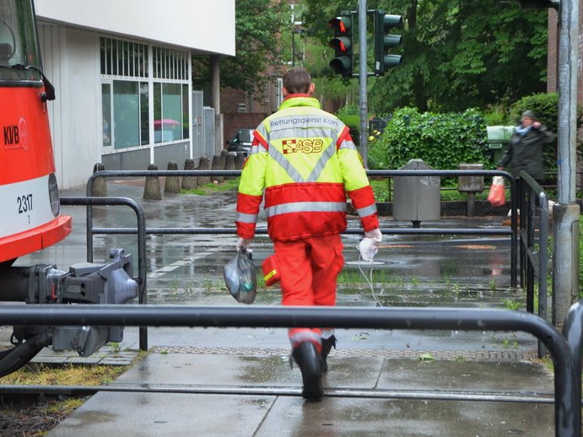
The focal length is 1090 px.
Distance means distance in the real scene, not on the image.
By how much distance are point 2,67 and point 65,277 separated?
1314mm

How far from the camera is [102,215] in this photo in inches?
785

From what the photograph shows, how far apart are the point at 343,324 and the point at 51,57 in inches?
905

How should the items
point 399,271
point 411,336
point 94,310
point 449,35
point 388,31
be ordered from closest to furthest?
1. point 94,310
2. point 411,336
3. point 399,271
4. point 388,31
5. point 449,35

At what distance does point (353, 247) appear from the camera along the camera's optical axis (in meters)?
14.1

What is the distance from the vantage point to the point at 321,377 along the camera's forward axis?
6.01 meters

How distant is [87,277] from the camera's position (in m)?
6.37

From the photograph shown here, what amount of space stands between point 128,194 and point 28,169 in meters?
18.7

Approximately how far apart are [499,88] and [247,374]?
3050 centimetres

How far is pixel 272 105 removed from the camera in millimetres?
70733

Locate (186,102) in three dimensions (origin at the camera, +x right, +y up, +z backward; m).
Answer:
(-3.78, 4.19, -39.13)

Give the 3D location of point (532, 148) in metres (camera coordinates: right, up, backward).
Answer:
(3.29, 0.96, -14.88)

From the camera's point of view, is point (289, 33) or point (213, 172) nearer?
point (213, 172)

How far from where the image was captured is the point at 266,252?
1341 centimetres

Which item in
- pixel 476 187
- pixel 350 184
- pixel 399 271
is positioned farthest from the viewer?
pixel 476 187

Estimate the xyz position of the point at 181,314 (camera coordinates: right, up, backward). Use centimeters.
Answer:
(-28, -25, -278)

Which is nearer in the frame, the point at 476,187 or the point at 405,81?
the point at 476,187

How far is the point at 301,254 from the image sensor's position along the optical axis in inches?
252

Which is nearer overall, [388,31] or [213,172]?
[213,172]

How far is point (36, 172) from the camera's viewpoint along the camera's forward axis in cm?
670

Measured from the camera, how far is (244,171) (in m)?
6.52

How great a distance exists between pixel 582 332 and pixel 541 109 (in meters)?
17.3

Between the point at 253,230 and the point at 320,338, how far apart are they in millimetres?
764
